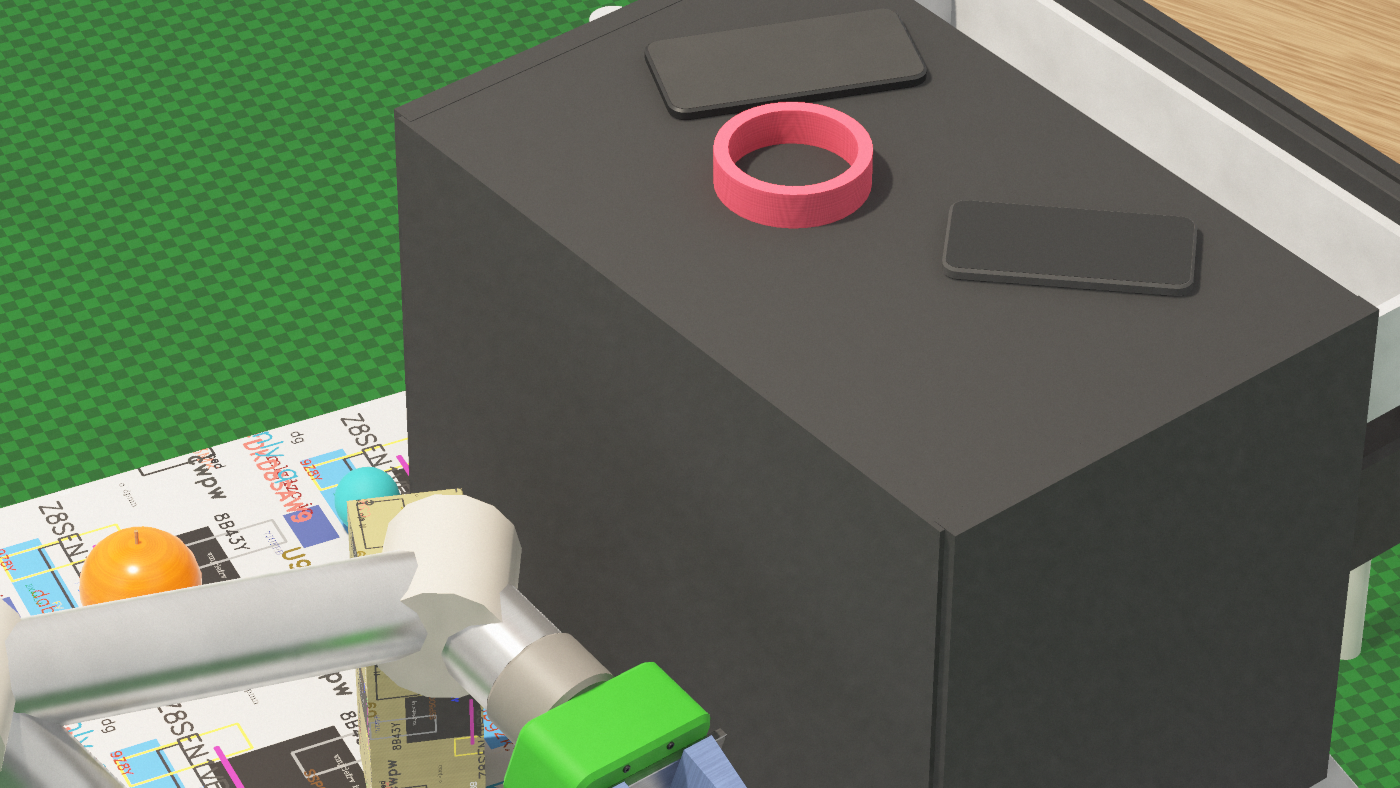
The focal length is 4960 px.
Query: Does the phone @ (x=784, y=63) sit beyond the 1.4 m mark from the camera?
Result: yes
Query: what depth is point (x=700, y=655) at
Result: 2.92 m
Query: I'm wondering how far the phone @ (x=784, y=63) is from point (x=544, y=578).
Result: 0.35 m
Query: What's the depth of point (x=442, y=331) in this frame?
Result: 3.01 m
